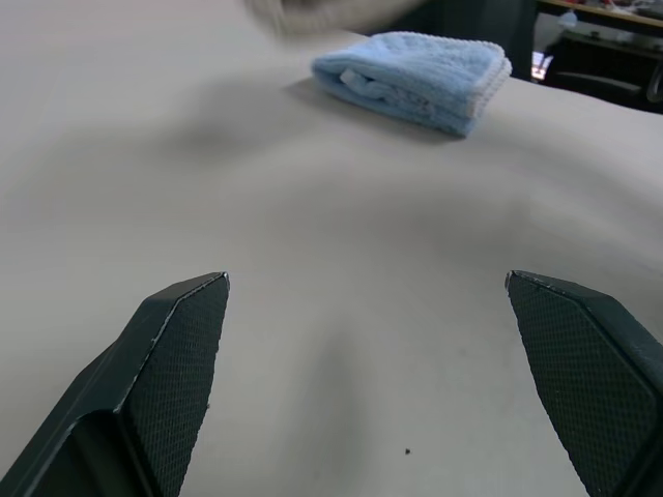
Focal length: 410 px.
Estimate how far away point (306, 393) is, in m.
0.141
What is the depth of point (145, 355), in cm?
6.3
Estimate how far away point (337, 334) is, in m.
0.164
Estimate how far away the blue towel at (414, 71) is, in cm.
37.2
